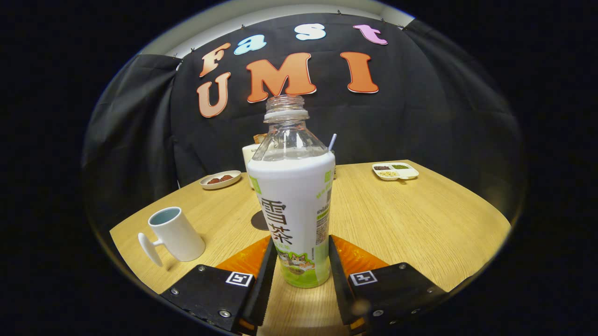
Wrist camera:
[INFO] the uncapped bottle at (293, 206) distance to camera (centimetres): 8.6
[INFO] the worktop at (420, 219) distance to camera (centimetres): 20.9
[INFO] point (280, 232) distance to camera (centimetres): 9.8
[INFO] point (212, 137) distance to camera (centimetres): 76.1
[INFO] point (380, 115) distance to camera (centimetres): 57.7
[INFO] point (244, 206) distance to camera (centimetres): 34.0
